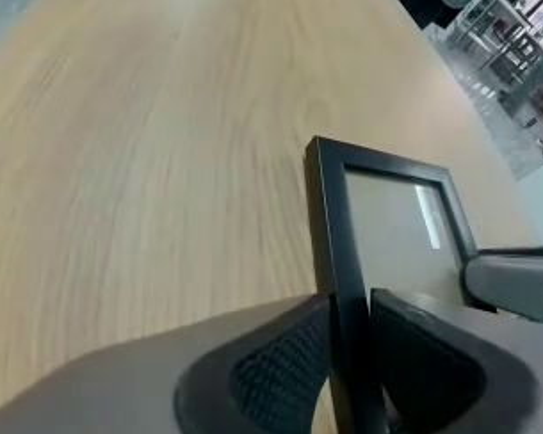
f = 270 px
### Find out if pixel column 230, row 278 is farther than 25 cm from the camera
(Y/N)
N

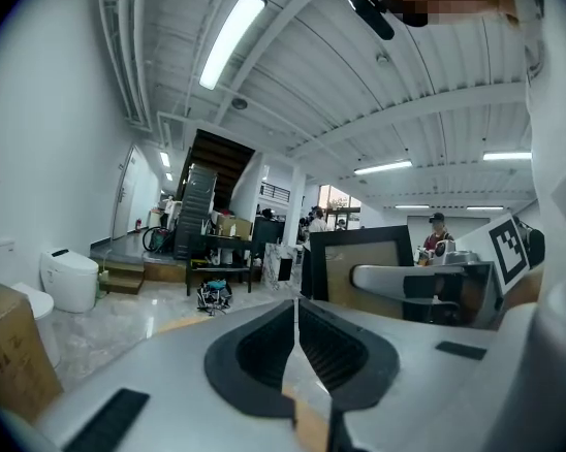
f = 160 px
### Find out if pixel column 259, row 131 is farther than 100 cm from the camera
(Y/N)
Y

